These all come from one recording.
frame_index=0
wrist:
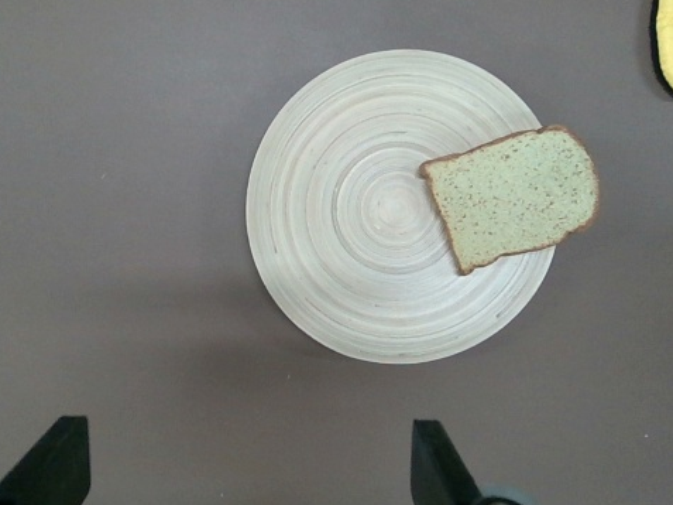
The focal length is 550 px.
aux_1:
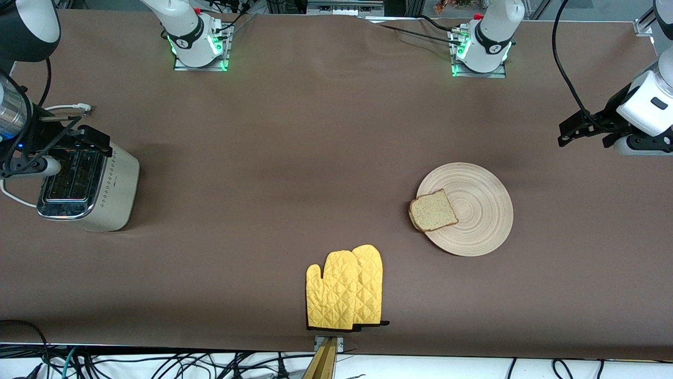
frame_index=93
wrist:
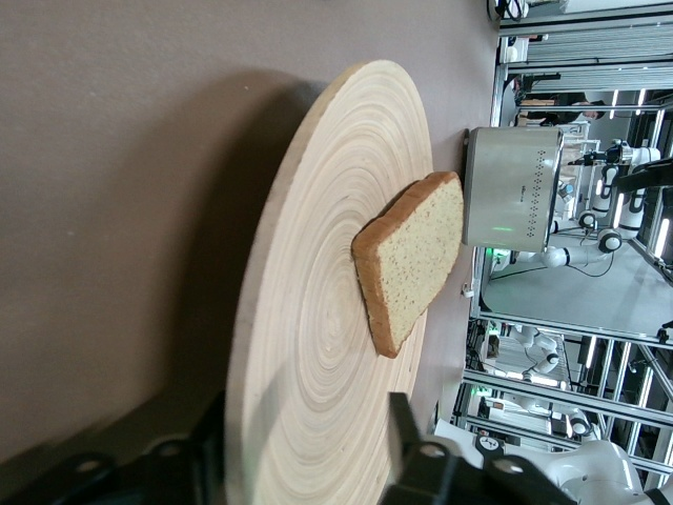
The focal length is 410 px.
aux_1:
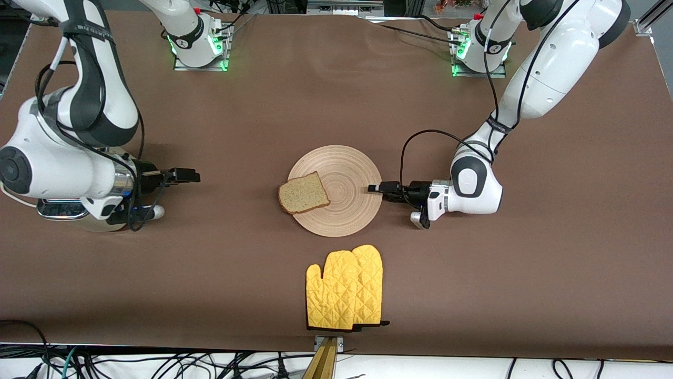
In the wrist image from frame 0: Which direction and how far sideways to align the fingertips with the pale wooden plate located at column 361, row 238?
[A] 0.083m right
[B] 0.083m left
A

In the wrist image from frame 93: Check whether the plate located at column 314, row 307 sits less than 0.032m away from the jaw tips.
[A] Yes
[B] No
B

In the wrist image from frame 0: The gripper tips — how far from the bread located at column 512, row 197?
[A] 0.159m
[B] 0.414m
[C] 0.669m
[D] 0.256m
B

